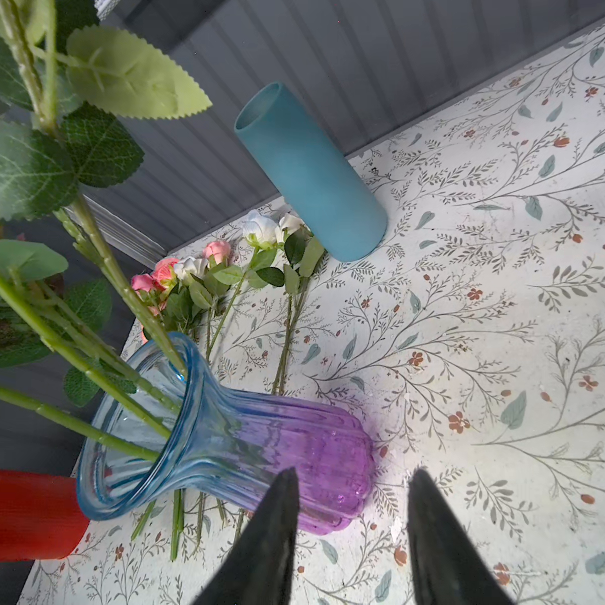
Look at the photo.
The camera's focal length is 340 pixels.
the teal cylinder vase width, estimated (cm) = 8
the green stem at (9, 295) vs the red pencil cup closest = green stem
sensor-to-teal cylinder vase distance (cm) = 36
